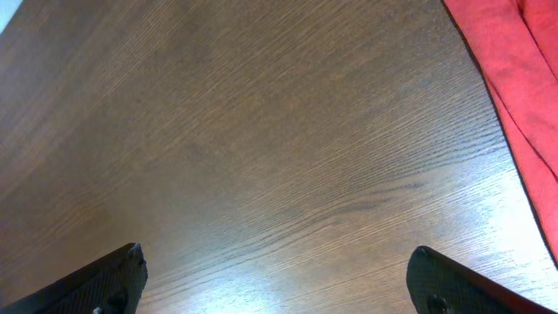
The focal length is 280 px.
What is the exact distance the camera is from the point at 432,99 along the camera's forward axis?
260 millimetres

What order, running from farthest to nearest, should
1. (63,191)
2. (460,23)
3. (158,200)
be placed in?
1. (63,191)
2. (158,200)
3. (460,23)

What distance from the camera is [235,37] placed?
29.0 centimetres

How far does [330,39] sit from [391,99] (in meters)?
0.081

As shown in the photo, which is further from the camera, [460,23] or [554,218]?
[554,218]

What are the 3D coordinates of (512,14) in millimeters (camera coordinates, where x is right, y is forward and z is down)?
(186, 221, -111)

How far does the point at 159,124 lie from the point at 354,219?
255 millimetres

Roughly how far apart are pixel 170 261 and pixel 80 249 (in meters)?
0.168

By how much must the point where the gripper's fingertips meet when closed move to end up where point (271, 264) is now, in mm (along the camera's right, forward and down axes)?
(-6, 265, 104)

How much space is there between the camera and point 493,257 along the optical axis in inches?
11.26

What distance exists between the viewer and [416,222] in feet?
0.974

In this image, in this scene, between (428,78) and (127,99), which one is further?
(127,99)

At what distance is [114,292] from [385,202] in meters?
0.274

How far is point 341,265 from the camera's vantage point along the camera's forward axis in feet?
1.096

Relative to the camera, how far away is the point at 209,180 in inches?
13.68

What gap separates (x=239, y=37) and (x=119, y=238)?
1.116 ft

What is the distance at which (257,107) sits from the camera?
12.03 inches

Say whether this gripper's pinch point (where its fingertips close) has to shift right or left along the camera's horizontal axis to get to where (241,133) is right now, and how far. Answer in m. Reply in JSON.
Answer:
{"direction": "left", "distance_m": 0.040}

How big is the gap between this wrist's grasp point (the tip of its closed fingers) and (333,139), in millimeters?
214

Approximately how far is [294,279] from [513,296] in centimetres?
32.2

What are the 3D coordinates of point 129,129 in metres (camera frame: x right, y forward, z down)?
(-0.187, 0.358, -0.034)

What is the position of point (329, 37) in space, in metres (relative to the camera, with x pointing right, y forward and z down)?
(0.050, 0.267, -0.113)

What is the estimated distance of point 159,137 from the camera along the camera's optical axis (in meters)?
0.349

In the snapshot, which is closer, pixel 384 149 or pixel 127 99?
pixel 384 149

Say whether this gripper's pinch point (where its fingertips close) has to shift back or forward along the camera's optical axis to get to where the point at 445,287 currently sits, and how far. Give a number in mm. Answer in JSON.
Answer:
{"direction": "back", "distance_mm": 19}

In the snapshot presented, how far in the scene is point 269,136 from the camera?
12.25 inches

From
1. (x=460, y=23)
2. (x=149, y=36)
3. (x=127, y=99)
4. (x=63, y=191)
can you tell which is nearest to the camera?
(x=460, y=23)
